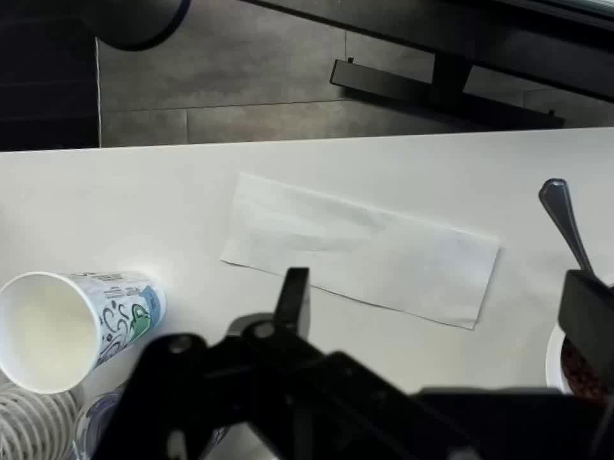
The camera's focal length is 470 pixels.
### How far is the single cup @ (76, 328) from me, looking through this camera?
42.0 centimeters

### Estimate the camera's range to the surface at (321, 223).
40.9 centimeters

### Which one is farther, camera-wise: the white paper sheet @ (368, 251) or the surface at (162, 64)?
the surface at (162, 64)

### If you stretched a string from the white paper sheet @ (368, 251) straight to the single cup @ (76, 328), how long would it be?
25.9 centimeters

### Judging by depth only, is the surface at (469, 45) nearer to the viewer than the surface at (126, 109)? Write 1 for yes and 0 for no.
1

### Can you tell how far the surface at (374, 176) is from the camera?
39.7 centimeters

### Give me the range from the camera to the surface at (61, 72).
141.7 centimeters

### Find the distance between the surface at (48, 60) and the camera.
142.5 centimeters

